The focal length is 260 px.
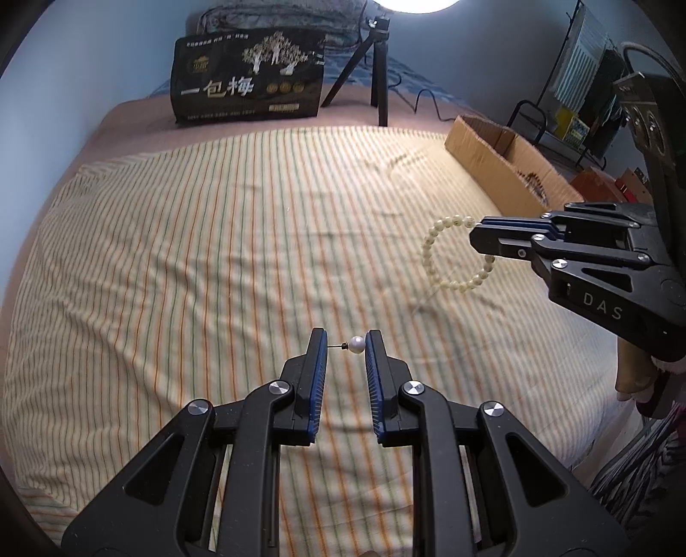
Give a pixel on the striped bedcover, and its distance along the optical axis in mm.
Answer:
(214,258), 192 mm

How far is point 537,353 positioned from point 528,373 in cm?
2.6

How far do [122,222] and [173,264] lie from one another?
0.095 m

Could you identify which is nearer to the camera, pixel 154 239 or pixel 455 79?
pixel 154 239

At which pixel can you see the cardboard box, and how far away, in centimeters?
(506, 171), 26.4 centimeters

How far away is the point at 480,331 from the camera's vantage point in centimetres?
19.5

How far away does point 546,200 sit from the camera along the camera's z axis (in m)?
0.349

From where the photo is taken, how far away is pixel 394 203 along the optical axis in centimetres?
26.4

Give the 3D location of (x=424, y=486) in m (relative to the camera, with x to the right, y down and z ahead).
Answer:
(0.018, 0.049, 0.042)

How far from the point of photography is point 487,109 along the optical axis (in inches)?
65.19

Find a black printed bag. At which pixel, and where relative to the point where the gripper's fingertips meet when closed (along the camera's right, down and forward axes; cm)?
(248,89), offset (-14.0, -30.2, 17.3)

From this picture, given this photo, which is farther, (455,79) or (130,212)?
(455,79)

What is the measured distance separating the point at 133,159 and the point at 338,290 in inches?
12.80

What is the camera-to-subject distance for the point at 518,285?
0.233m

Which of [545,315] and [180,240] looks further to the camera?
[545,315]

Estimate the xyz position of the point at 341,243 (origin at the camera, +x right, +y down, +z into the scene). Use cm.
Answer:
(-0.2, -2.3, 22.2)

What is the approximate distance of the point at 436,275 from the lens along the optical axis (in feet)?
0.704

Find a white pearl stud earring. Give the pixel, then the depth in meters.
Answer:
(355, 343), 0.122 meters

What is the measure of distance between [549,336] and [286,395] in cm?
26.2

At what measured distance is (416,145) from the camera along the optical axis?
0.362 metres

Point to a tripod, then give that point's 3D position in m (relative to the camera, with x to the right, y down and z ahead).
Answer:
(377, 64), at (0.055, -0.333, 0.328)

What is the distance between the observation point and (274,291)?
0.187 m
